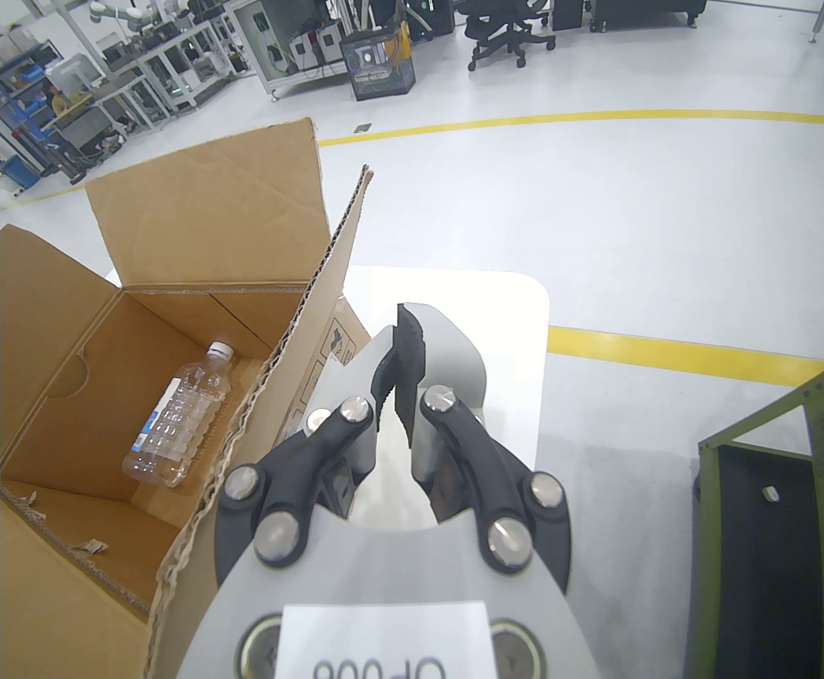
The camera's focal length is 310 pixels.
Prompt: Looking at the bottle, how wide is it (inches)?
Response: approximately 2.6 in

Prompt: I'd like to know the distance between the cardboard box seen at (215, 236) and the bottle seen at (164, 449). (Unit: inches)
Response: approximately 10.1 in

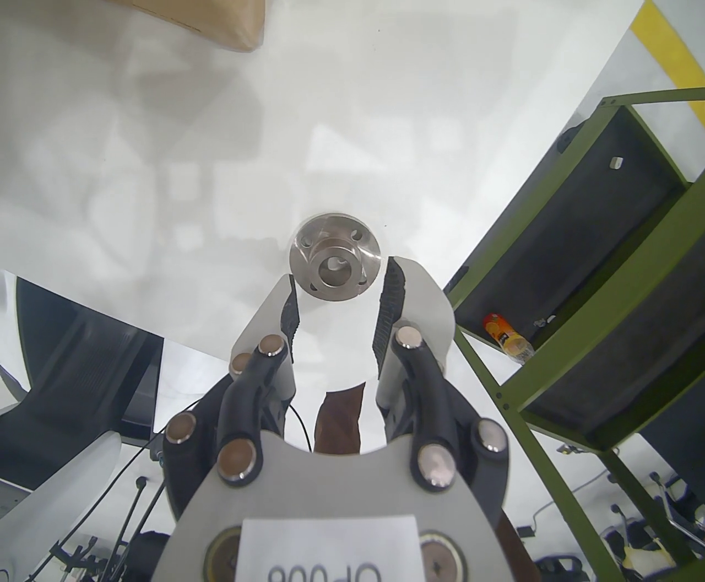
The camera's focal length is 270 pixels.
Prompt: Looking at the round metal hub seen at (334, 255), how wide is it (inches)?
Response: approximately 2.1 in

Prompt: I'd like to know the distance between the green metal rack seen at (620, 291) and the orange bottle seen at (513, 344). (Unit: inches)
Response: approximately 13.5 in

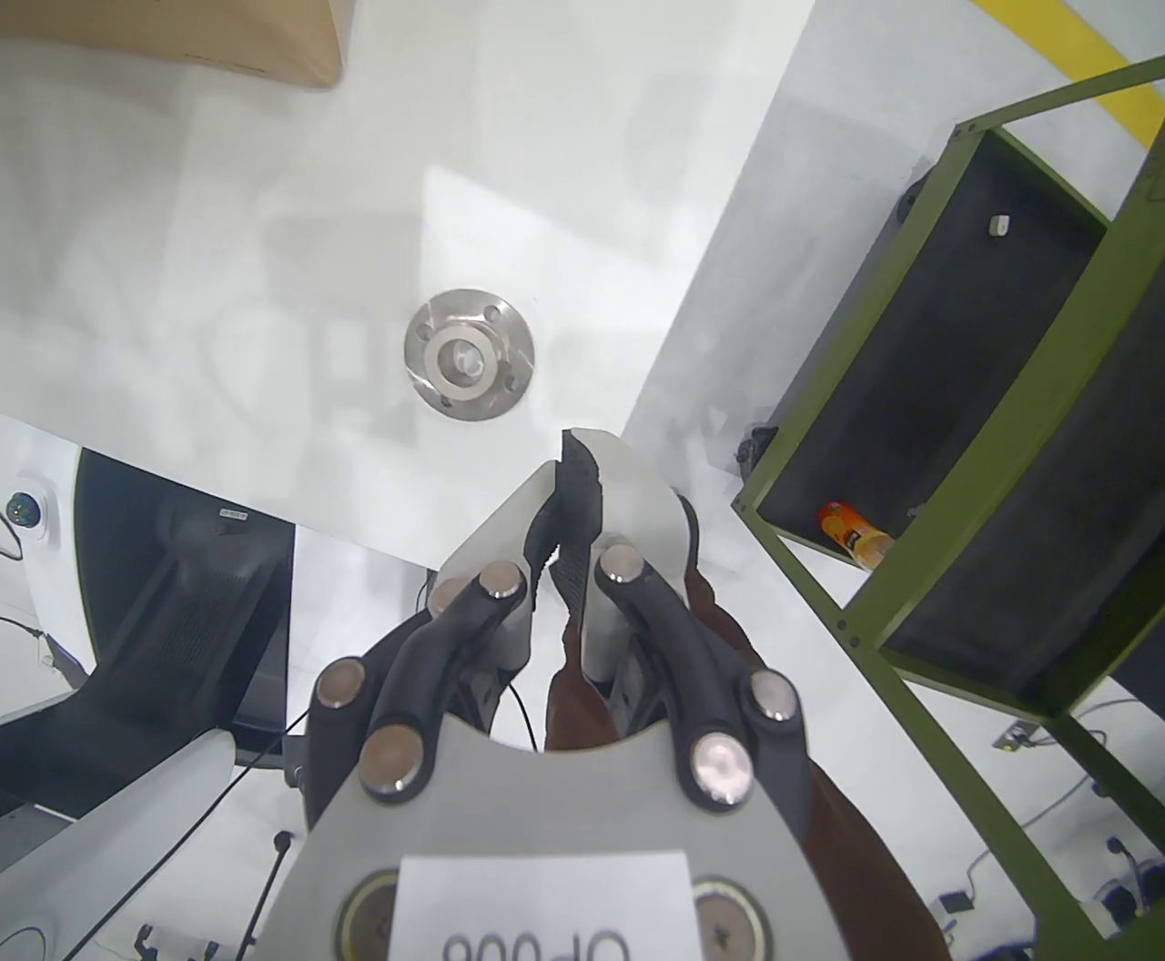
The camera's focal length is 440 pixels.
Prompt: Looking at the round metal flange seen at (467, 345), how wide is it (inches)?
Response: approximately 2.2 in

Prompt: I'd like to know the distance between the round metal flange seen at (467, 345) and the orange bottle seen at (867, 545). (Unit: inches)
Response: approximately 28.8 in

